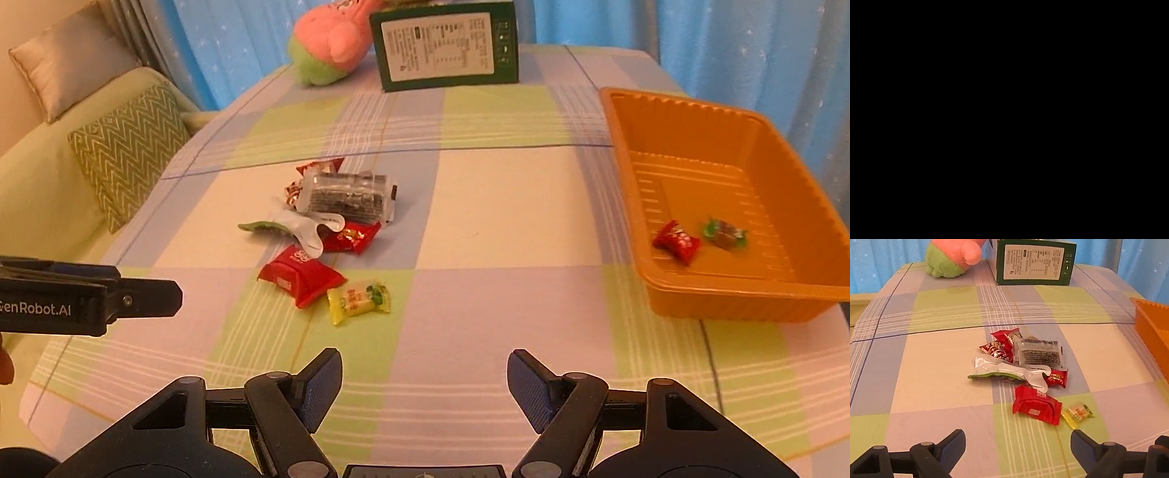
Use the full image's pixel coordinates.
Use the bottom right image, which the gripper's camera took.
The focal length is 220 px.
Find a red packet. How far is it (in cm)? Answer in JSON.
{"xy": [1036, 404], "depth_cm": 27.3}
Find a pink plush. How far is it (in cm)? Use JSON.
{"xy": [958, 244], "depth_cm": 47.7}
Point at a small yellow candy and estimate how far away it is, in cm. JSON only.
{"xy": [1079, 414], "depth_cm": 28.5}
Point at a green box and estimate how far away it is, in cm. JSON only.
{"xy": [1034, 263], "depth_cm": 50.0}
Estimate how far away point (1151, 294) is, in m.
0.832
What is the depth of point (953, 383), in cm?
31.2
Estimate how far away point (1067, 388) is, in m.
0.326
